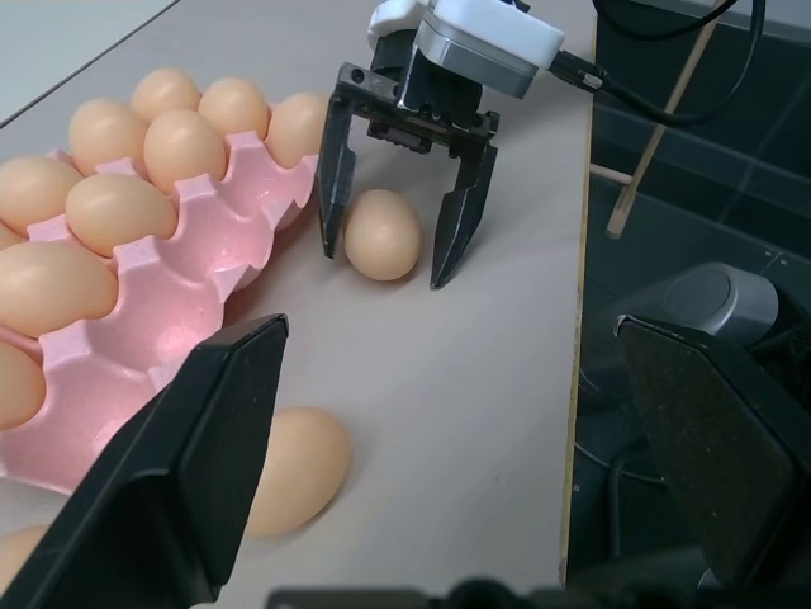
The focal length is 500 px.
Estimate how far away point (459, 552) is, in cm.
17.3
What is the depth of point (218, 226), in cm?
23.6
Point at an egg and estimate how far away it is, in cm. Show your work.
Pixel: (308, 457)
Opposite edges: (289, 531), (319, 409)
Apparent span = √((319 - 289)² + (531 - 409)²) = 126 px
Real span ≈ 4.1 cm
Distance from the camera = focal length × real span / apparent span = 500 × 4.1 / 126 = 16.3 cm
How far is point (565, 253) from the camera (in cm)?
26.5
